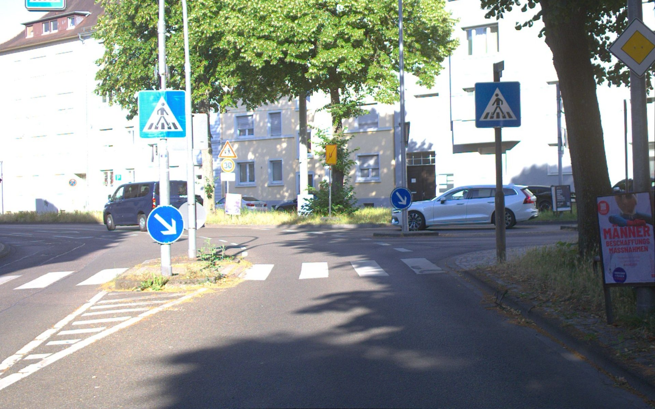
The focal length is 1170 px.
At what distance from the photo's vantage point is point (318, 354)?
10645mm

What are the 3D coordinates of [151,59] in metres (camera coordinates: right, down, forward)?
(-7.61, -6.14, 51.11)

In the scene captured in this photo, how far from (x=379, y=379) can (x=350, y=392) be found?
583 mm

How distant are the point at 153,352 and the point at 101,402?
7.86ft

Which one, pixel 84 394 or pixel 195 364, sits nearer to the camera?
pixel 84 394

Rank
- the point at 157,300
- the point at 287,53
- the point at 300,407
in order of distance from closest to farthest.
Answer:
the point at 300,407 < the point at 157,300 < the point at 287,53

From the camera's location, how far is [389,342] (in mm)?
11468

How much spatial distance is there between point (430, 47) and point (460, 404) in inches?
1466

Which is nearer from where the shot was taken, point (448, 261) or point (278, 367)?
point (278, 367)

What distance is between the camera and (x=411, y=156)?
65.0 m

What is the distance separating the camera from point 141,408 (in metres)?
8.06

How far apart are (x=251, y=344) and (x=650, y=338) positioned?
375cm

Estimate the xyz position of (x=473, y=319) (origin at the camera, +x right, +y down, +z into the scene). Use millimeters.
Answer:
(1687, 1342, 13283)

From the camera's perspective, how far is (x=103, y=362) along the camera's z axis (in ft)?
33.1

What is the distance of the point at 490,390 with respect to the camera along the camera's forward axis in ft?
29.0

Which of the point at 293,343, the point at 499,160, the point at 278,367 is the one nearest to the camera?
the point at 278,367

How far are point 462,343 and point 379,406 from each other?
3.35 metres

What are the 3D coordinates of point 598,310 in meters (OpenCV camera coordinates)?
(2.93, 1.18, 12.54)

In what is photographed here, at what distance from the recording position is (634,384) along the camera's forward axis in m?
8.90

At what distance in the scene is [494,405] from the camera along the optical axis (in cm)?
828

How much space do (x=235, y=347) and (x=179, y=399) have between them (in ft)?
9.00

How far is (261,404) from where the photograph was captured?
27.1 ft

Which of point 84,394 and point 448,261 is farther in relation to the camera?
point 448,261
